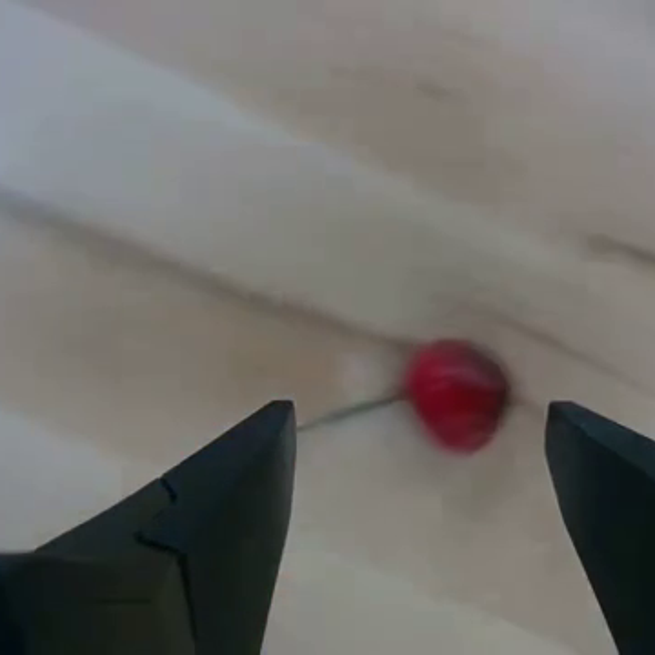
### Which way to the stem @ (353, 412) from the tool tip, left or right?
left

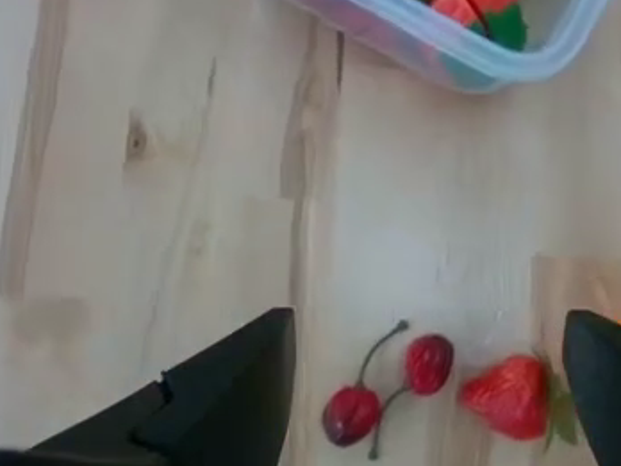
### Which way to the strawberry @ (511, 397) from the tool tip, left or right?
right

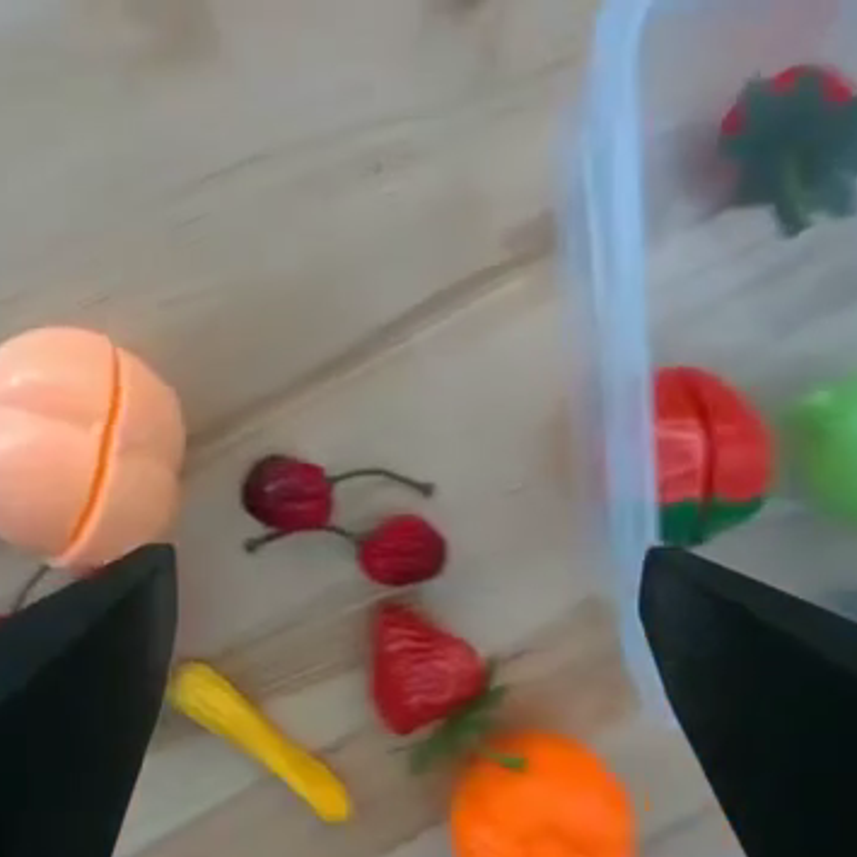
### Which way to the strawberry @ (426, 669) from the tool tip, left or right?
right

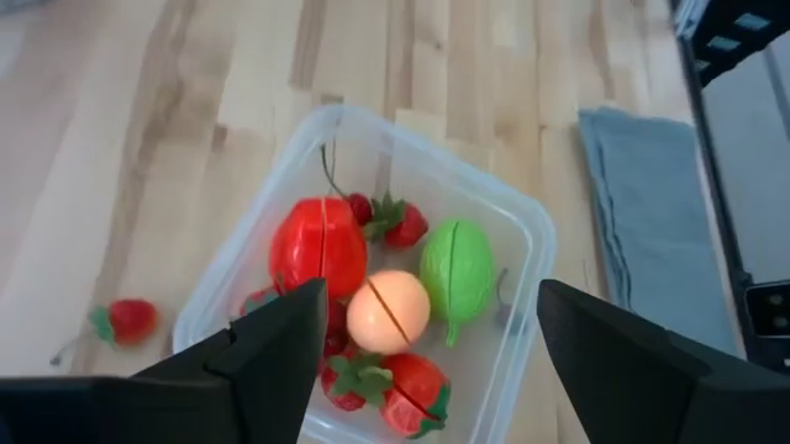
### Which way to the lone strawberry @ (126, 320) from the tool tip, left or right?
left

